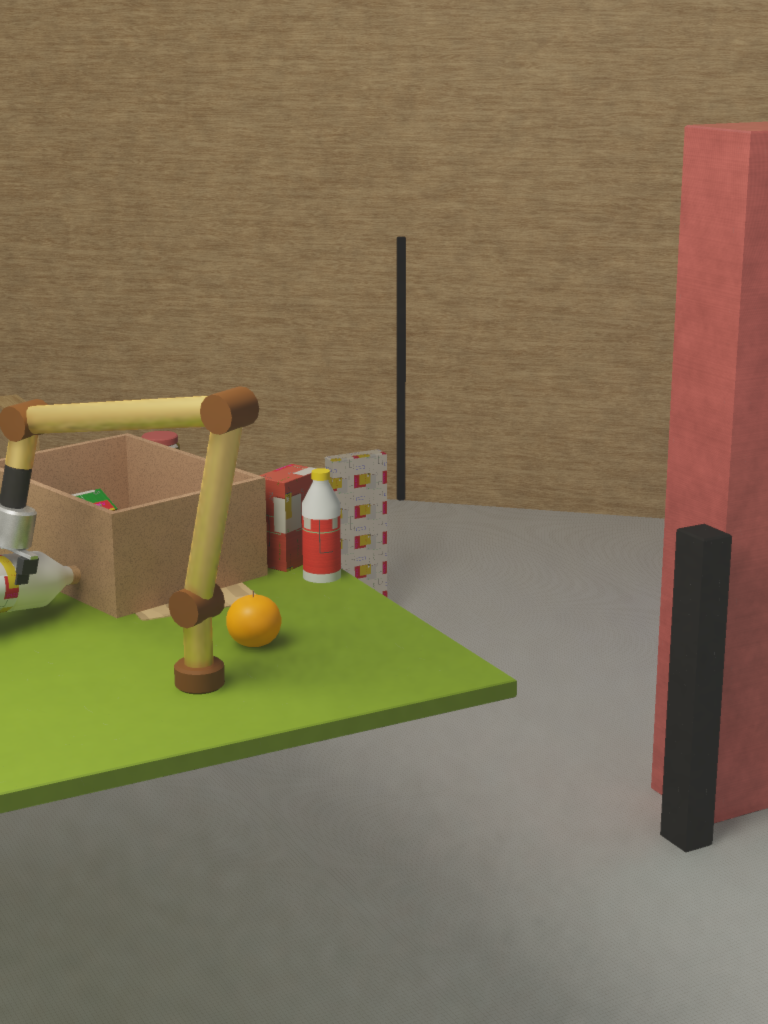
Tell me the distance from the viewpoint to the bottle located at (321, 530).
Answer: Depth: 8.9 feet.
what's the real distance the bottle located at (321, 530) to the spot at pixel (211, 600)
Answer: About 1.5 feet, straight-line.
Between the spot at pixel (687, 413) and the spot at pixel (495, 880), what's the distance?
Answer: Straight line: 3.5 feet.
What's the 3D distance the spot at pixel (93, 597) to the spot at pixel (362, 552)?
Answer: It's about 7.3 feet.
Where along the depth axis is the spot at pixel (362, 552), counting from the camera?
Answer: That's 15.8 feet.
